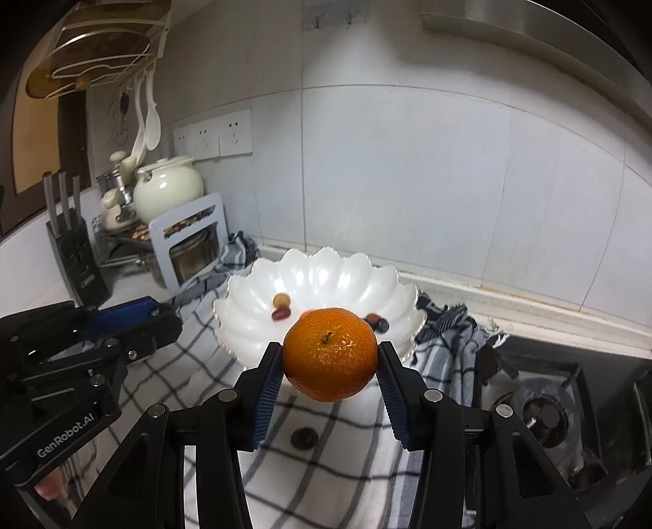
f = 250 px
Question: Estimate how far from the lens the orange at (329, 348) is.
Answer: 10.2 cm.

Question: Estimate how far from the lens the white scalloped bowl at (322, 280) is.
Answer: 43.5 cm.

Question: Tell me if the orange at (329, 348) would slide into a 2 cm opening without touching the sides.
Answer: No.

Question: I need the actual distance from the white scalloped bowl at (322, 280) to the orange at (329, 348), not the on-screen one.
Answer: Just about 33.5 cm.

